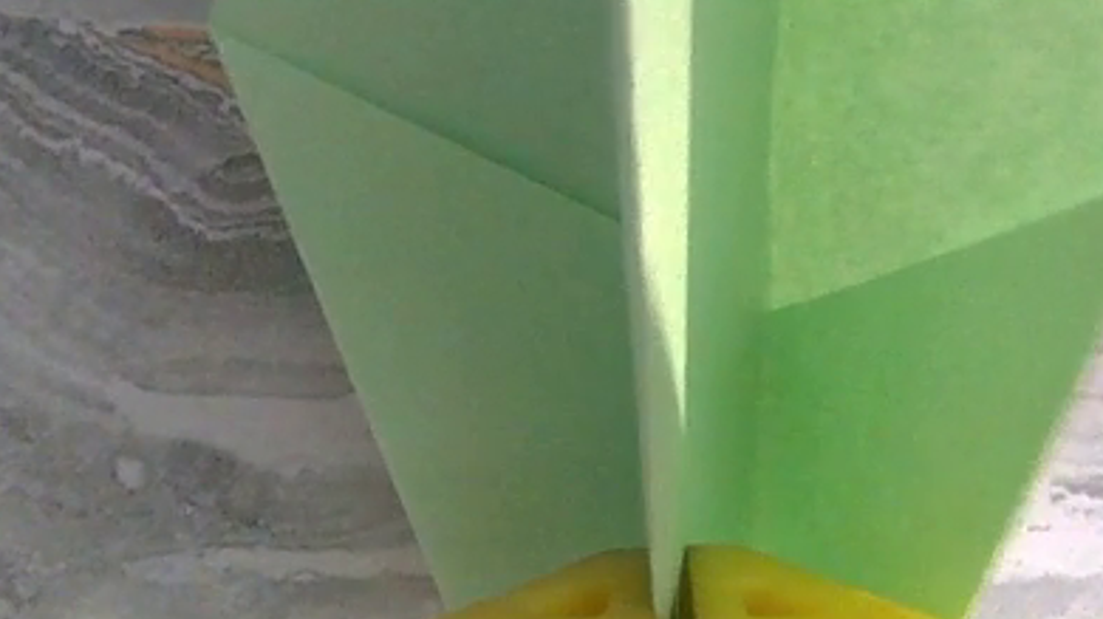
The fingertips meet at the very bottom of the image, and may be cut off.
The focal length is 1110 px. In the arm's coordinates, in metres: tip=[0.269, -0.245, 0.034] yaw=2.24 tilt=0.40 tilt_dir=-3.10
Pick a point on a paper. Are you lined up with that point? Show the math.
Paper: at (558, 49)
Where the gripper would land: (638, 544)
Error right in the image: about -0.007 m
Error up in the image: about 0.048 m
Image right, in the arm's axes = (cos(yaw), sin(yaw)) = (cos(2.24), sin(2.24)) = (-0.620, 0.784)
Image up, in the arm's axes = (-sin(yaw), cos(yaw)) = (-0.784, -0.620)
Move = error right * image right + error up * image up = -0.007 * (-0.620, 0.784) + 0.048 * (-0.784, -0.620) = (-0.033, -0.035) m
New position = tip + move = (0.269, -0.245) + (-0.033, -0.035) = (0.236, -0.280) m
Length of the move = sqrt((-0.033)^2 + (-0.035)^2) = 0.048 m
Lined up (within 0.02 m)? 0.048 >= 0.02, so no
